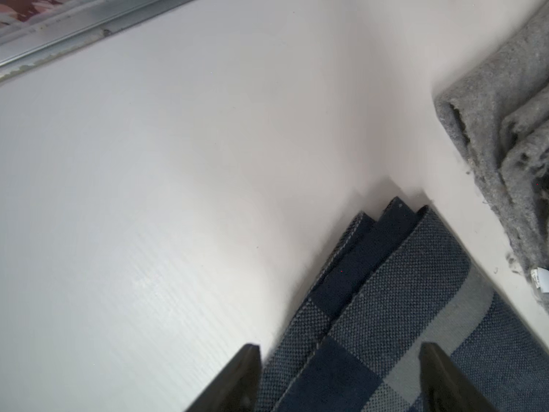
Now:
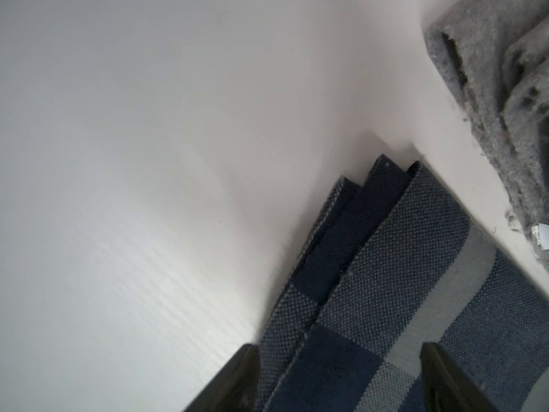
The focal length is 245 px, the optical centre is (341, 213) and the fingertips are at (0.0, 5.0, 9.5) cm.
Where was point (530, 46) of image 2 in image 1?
[522, 119]
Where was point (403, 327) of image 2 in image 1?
[403, 352]
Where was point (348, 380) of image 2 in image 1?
[349, 394]
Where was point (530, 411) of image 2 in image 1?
out of view
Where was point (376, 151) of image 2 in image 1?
[391, 193]
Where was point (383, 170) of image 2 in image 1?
[397, 209]
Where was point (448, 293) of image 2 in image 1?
[446, 326]
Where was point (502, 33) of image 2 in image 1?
[499, 105]
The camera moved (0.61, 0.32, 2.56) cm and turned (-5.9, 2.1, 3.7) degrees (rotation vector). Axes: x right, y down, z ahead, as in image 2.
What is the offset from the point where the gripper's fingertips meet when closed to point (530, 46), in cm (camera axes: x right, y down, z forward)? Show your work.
In image 1: (522, 119)
Lens distortion: small, but non-square pixels can throw off triangulation
Depth by eye ≈ 13.4 cm
Right of the camera ≈ 10.4 cm
Down from the camera ≈ -8.6 cm
Offset = (right, down, depth) - fingertips = (10.4, -8.6, 13.4) - (0.0, 5.0, 9.5) = (10.4, -13.6, 3.9) cm
Between the fingers? no
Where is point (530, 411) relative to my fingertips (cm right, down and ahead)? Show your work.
In image 1: out of view, so can't triangulate
Depth by eye ≈ 19.8 cm
Right of the camera ≈ 15.3 cm
Down from the camera ≈ 15.0 cm
Offset = (right, down, depth) - fingertips = (15.3, 15.0, 19.8) - (0.0, 5.0, 9.5) = (15.3, 10.0, 10.3) cm
Between the fingers? no
